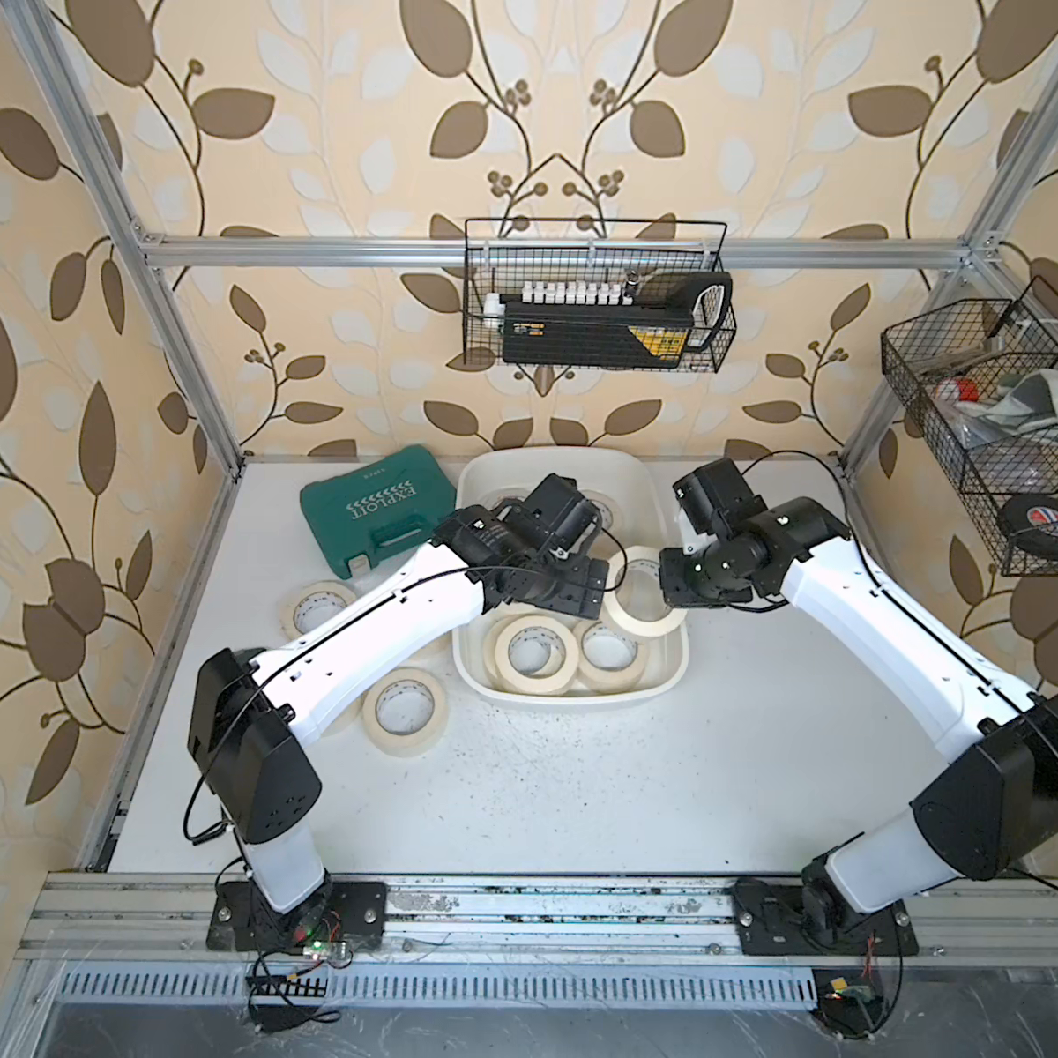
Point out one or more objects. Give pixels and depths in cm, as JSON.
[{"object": "aluminium base rail", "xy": [451, 938], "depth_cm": 74.3}, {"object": "green tool case", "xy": [361, 515], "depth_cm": 108.5}]
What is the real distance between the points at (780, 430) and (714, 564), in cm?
66.8
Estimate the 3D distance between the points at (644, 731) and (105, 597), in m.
0.771
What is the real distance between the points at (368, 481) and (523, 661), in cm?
42.1
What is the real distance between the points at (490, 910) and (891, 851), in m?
0.440
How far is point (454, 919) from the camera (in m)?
0.765
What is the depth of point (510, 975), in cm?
72.0
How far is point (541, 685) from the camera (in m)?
0.886
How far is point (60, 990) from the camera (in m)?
0.711
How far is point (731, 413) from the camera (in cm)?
118.9
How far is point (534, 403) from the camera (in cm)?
117.0
